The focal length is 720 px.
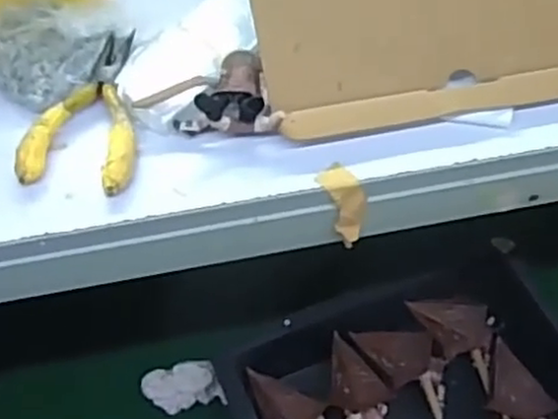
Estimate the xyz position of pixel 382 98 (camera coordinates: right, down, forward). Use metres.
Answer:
(0.062, -0.067, 0.437)

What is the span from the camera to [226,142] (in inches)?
17.54

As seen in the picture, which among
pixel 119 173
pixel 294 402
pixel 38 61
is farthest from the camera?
pixel 294 402

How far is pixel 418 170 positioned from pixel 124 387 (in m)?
0.433

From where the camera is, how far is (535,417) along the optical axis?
26.23 inches

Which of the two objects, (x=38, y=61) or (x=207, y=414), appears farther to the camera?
(x=207, y=414)

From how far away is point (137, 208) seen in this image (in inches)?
15.94

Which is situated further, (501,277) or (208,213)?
(501,277)

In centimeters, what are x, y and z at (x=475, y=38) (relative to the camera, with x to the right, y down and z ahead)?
(12.3, -10.7, 45.7)

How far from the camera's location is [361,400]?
2.163ft

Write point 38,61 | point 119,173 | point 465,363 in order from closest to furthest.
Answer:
point 119,173, point 38,61, point 465,363

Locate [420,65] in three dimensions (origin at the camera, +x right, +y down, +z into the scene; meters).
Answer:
(0.087, -0.088, 0.445)

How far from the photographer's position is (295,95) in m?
0.426

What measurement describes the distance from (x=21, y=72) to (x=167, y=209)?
13.4 cm

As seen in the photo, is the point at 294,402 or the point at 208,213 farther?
the point at 294,402

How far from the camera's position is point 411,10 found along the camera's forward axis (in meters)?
0.452

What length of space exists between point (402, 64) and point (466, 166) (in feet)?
0.242

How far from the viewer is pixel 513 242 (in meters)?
0.710

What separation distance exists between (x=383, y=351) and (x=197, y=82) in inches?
14.51

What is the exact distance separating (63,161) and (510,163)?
266 millimetres

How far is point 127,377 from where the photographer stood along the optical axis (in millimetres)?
733

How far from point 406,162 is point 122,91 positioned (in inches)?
6.90

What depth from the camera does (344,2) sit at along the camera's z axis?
44.4cm
